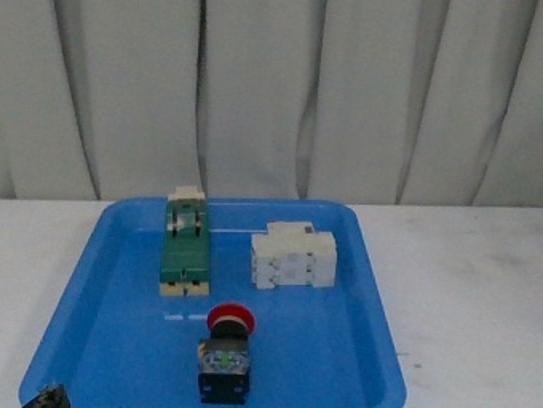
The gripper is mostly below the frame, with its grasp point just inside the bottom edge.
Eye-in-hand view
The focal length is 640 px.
How much lateral travel brings the tool tip in line with the blue tray at (120,367)?
A. 0.118m to the right B. 0.118m to the left
B
Sideways adjustment for the button at (227,354)?
A. 0.033m to the left B. 0.033m to the right
A
The blue tray at (120,367) — depth?
A. 0.497m B. 0.741m C. 0.333m
A
By how much should the gripper move forward to bring its tips level with the button at (227,354)?
A. 0.292m B. 1.227m C. 0.142m D. 0.598m
A
